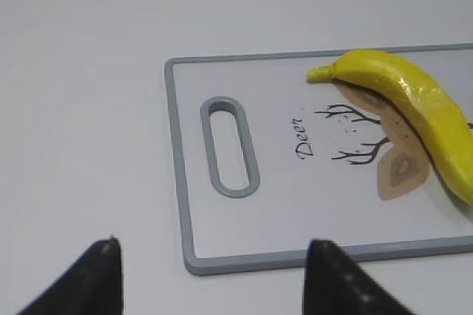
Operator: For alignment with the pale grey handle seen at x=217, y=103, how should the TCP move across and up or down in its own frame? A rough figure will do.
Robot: It's 10 millimetres to the right and 66 millimetres down in the gripper's frame.
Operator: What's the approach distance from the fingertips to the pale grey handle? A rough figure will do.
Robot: Something like 366 millimetres.
